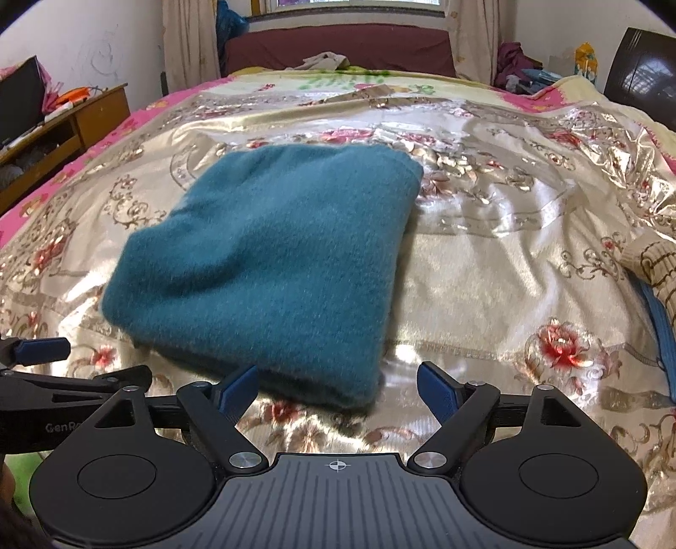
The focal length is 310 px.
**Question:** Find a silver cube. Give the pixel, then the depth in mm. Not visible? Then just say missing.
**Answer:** missing

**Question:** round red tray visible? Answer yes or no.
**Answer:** No.

**Question:** Give a pixel on the dark red headboard, and its distance along the optical axis in mm. Not visible? Then just say missing.
**Answer:** x=338, y=46, 1566 mm

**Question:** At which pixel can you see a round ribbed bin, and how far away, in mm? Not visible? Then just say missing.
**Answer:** missing

